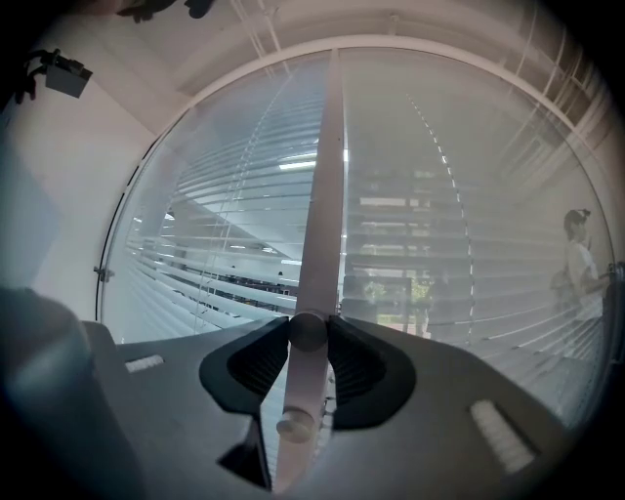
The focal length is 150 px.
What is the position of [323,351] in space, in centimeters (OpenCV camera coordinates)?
(1.1, 8.4, 10.1)

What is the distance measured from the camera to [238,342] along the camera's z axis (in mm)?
59

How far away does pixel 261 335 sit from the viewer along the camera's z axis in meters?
0.07

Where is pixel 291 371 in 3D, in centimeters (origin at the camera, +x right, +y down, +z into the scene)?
(-1.5, 10.5, 9.9)

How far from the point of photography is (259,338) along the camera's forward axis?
0.07m

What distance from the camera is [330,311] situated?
0.11 metres

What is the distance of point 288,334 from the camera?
0.10 m

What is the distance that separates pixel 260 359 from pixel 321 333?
50 millimetres

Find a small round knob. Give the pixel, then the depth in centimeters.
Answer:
(307, 332), 10.2 centimeters

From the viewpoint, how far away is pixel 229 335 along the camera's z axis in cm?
6.5

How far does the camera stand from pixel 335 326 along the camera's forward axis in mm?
93

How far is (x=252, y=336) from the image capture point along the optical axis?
0.07m
